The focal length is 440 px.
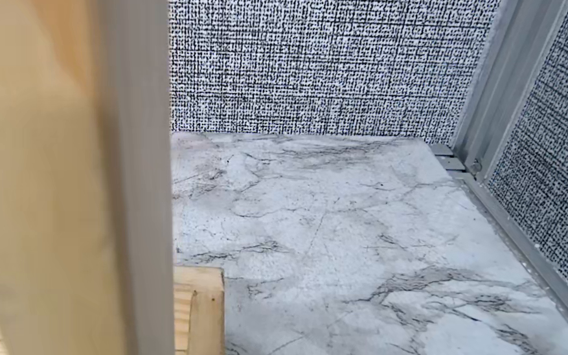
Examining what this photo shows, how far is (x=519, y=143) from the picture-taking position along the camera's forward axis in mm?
474

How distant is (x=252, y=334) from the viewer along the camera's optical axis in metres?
0.25

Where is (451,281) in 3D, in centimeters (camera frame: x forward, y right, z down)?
(32.0, 11.3, 6.9)

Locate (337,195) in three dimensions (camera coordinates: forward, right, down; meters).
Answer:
(0.409, 0.045, 0.017)

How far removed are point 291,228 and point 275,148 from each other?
137 millimetres

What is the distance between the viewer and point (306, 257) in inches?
12.65

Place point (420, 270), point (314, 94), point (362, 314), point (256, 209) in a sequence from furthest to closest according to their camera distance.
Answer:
point (314, 94) → point (256, 209) → point (420, 270) → point (362, 314)

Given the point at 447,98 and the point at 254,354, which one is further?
the point at 447,98

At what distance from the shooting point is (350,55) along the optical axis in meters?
0.43

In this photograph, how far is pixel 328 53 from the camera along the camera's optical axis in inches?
17.03

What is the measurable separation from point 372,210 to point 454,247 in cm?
6.9

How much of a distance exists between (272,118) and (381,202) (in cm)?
12.9

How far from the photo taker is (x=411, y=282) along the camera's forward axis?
1.030ft

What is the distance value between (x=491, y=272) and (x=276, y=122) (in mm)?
224

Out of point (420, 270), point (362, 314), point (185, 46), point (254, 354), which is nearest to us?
point (254, 354)

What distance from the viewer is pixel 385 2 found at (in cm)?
42.2

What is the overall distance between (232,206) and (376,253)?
4.77 inches

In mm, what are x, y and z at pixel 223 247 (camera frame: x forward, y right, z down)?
(319, -46, 49)

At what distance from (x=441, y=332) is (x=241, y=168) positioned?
0.23 metres

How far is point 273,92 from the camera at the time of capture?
43.9 cm

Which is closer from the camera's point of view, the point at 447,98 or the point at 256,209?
the point at 256,209

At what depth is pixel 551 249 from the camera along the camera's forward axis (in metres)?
0.43

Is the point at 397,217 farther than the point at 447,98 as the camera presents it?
No
